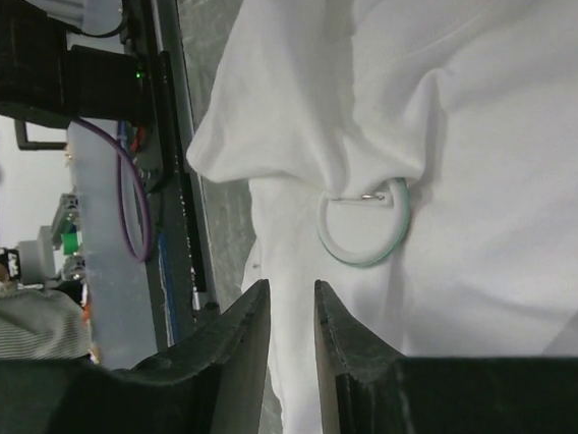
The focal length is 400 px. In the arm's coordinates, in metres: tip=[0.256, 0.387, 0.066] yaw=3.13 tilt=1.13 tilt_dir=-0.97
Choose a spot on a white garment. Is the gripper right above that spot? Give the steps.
White garment: at (483, 99)
Going straight down, the gripper lands at: (356, 280)
Offset right in the picture ≈ 0.051 m
Offset up in the picture ≈ 0.066 m
Picture right, in the arm's axes = (cos(yaw), sin(yaw)) = (cos(3.13), sin(3.13)) = (-1.000, 0.012)
Picture up, in the arm's axes = (-sin(yaw), cos(yaw)) = (-0.012, -1.000)
Move = offset right × picture right + offset up × picture up = 0.051 × (-1.000, 0.012) + 0.066 × (-0.012, -1.000) = (-0.052, -0.065) m
Target = tip + move = (0.256, 0.387) + (-0.052, -0.065) = (0.204, 0.322) m
Distance to move = √((-0.052)² + (-0.065)²) = 0.083 m
Lined up (within 0.02 m)? 0.083 ≥ 0.02, so no
